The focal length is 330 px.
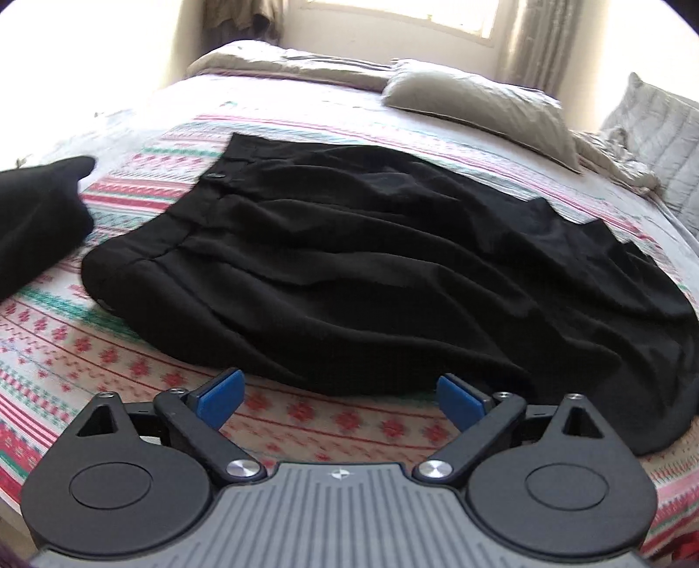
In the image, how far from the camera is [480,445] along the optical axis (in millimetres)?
69

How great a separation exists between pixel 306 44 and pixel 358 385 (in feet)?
8.376

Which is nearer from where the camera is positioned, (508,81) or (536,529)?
(536,529)

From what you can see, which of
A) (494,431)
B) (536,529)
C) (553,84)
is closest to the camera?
(536,529)

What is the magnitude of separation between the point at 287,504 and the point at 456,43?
106.00 inches

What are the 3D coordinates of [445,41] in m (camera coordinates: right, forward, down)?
(0.721, 1.753, -1.901)

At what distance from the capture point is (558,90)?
5.403 feet

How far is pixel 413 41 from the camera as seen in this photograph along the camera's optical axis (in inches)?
70.77

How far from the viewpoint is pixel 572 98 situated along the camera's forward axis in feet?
5.298

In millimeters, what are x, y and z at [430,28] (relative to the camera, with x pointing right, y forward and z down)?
(604, 1710, -1991)

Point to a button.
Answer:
[216, 175]

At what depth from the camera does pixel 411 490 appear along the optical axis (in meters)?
0.054

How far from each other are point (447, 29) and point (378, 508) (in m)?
2.707

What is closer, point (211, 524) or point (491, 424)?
point (211, 524)

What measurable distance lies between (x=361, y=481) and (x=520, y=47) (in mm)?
2787

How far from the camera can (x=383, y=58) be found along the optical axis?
191.1 centimetres

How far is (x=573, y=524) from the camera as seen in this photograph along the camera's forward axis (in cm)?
3.7

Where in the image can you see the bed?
(52, 349)

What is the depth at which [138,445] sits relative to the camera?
0.198 feet
